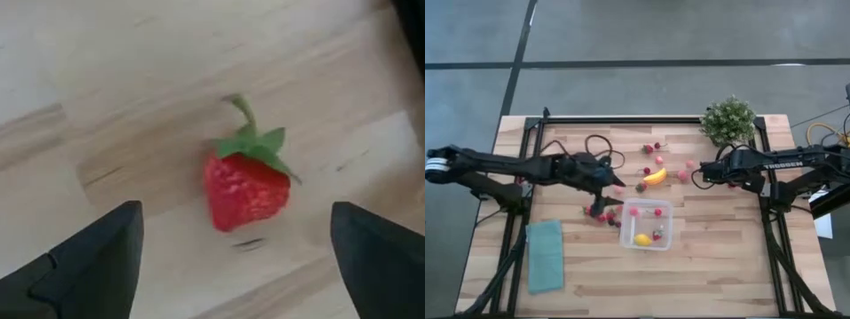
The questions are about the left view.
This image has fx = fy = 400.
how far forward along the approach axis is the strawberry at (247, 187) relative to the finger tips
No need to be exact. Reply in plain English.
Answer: The remaining forward travel before the fingers are even with the strawberry at (247, 187) is 0.03 m.
